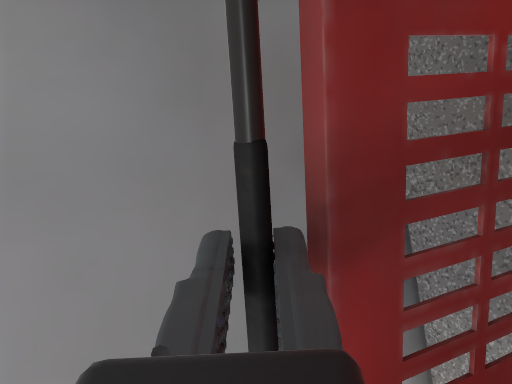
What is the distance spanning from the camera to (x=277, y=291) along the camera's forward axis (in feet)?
0.41

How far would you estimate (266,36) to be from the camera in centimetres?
34.3

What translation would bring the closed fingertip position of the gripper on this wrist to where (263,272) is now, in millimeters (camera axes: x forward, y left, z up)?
(-23, -4, -5)

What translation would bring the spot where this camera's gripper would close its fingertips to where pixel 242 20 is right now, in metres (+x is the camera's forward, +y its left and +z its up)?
(-0.041, 0.003, 0.072)

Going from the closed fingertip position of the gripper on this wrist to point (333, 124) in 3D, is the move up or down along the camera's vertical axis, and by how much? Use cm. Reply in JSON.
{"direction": "up", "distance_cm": 4.5}

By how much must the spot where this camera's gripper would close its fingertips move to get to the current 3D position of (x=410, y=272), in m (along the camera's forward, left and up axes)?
(0.011, -0.065, -0.012)

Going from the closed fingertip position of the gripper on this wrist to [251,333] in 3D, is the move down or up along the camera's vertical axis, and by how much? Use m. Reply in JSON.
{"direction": "down", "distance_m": 0.029}

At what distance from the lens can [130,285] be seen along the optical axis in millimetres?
279

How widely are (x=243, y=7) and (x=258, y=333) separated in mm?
106

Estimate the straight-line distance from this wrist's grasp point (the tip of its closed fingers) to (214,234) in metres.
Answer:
0.02

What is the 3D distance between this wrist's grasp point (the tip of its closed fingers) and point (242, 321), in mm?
171

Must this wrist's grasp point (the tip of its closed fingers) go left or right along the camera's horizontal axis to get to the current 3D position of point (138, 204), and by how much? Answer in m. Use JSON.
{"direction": "left", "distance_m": 0.077}

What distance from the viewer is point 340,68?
146mm

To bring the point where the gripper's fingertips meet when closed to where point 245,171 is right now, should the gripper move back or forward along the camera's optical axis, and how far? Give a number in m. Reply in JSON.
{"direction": "back", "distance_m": 0.030}

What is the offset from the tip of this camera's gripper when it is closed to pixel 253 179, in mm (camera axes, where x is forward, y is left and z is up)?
(-30, 0, 26)

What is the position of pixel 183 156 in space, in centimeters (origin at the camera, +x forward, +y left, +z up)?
(30.2, 5.1, 2.5)

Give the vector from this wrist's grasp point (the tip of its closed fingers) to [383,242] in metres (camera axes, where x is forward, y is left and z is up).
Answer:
(0.002, -0.051, 0.002)

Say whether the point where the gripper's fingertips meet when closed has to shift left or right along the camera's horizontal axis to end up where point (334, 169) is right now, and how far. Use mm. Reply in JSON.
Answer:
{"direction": "right", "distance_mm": 29}
